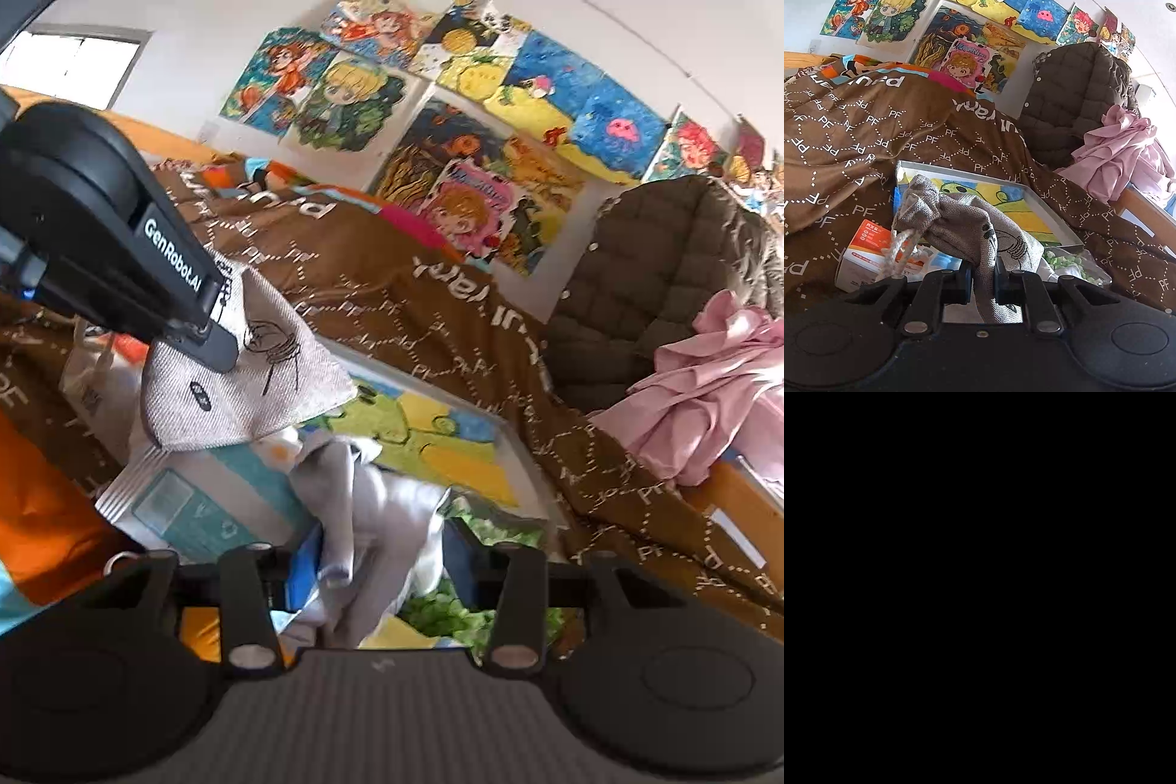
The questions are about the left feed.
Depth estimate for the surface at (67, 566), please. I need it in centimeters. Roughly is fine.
around 16 cm

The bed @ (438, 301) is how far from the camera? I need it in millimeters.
around 761 mm

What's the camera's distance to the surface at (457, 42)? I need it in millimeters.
around 1033 mm

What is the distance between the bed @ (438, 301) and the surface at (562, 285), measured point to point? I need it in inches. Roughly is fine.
around 26 in

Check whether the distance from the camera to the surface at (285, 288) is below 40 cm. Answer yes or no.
no

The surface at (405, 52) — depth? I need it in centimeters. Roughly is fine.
around 106 cm

